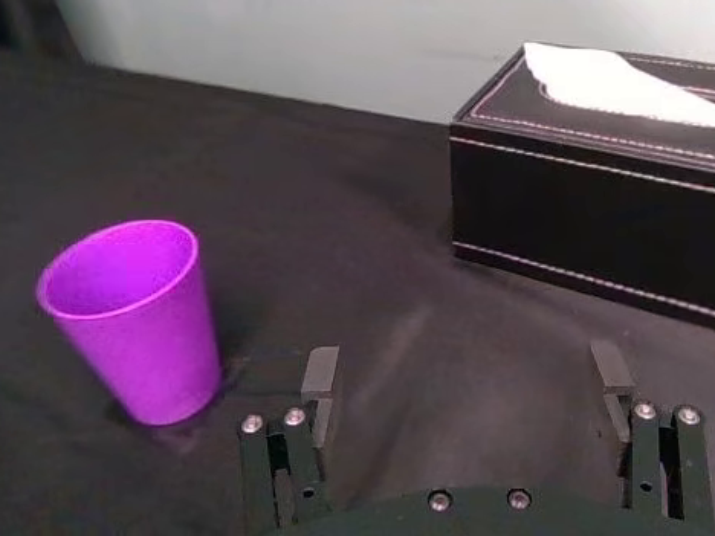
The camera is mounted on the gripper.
the purple cup at pixel (122,292) max extent (inches)	4
the purple cup at pixel (122,292)_width (inches)	2
